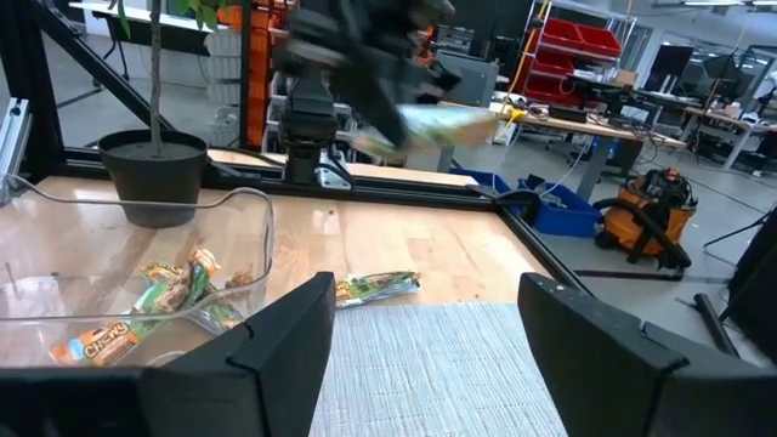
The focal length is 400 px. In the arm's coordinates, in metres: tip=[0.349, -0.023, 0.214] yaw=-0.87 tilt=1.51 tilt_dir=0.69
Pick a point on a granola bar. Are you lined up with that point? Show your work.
Granola bar: pixel (378, 288)
Going straight down, the gripper lands: below the image
Offset right in the image ~ 0.009 m
Offset up in the image ~ 0.283 m
Image right, in the arm's axes = (cos(yaw), sin(yaw)) = (cos(-0.87), sin(-0.87)) = (0.645, -0.764)
Image up, in the arm's axes = (-sin(yaw), cos(yaw)) = (0.764, 0.645)
Move = offset right * image right + offset up * image up = 0.009 * (0.645, -0.764) + 0.283 * (0.764, 0.645) = (0.222, 0.176) m
New position = tip + move = (0.349, -0.023) + (0.222, 0.176) = (0.571, 0.153) m
Distance to move = sqrt(0.222**2 + 0.176**2) = 0.283 m
Lined up (within 0.02 m)? 0.283 >= 0.02, so no
